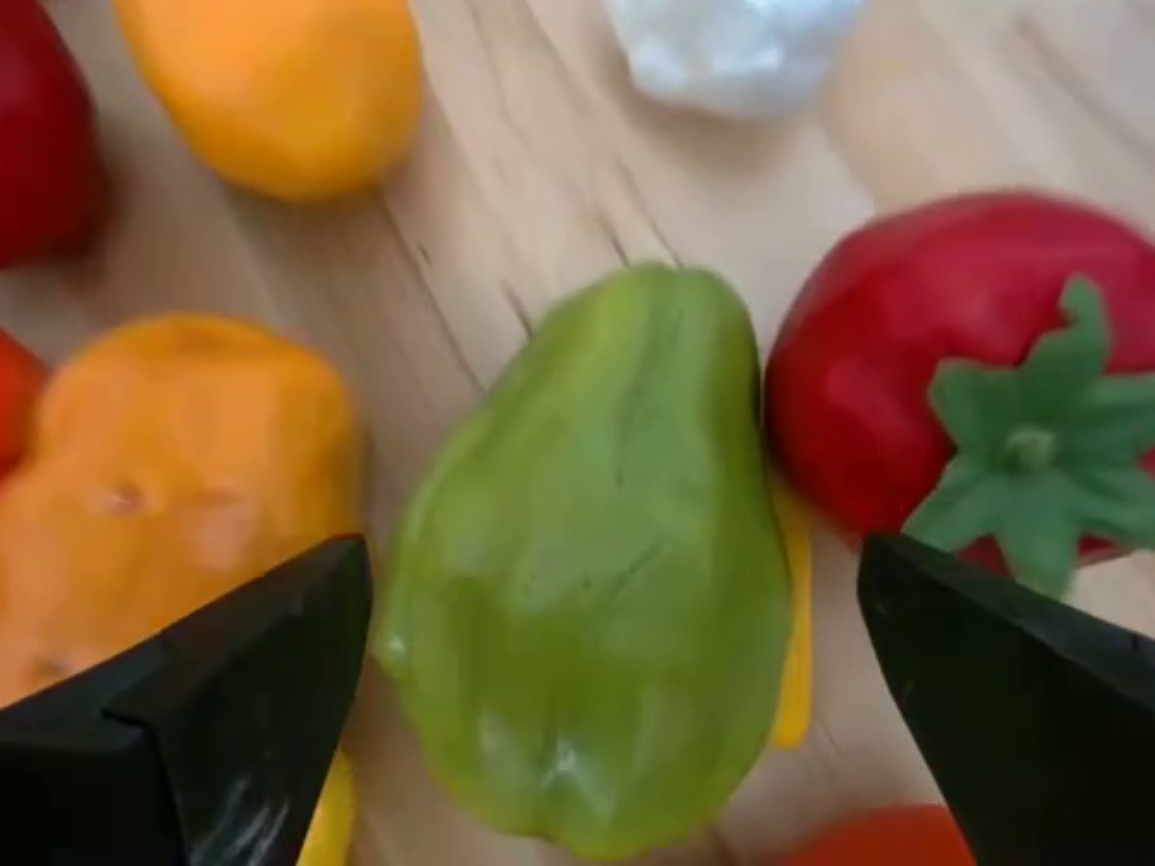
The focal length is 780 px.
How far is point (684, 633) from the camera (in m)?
0.112
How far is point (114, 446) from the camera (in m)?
0.126
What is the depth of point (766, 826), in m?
0.158
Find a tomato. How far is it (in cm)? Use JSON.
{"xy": [1002, 381], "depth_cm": 10.6}
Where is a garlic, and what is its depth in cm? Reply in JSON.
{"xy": [730, 58], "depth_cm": 15.2}
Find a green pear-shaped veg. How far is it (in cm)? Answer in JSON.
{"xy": [585, 617], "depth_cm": 11.2}
